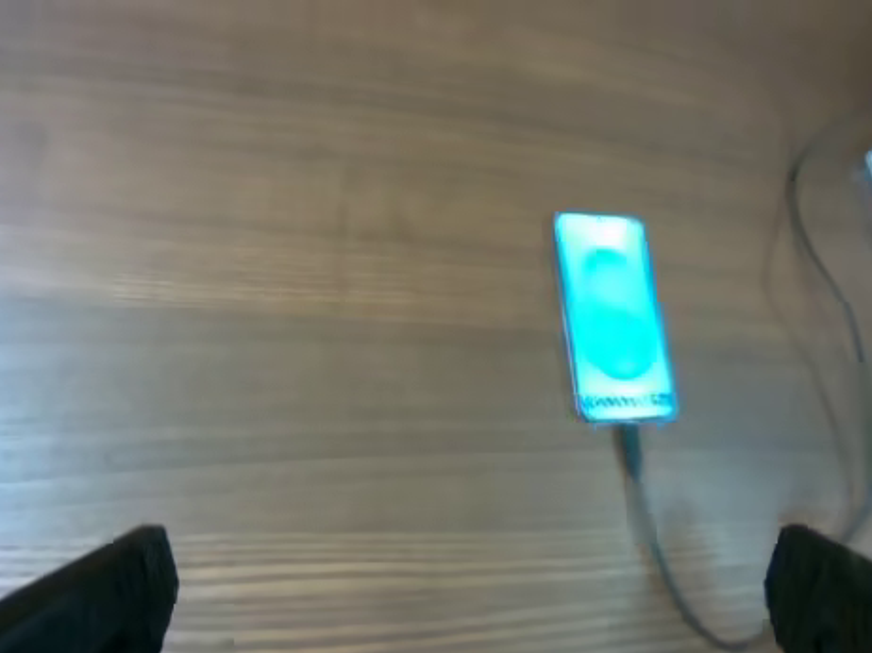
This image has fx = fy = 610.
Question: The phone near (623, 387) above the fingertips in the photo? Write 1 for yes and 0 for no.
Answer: 1

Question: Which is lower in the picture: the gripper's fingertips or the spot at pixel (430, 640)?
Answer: the spot at pixel (430, 640)

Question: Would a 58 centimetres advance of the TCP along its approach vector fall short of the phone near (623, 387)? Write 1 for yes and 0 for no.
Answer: 0

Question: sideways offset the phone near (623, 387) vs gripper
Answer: 9.5 centimetres right

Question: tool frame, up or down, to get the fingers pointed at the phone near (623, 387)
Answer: down

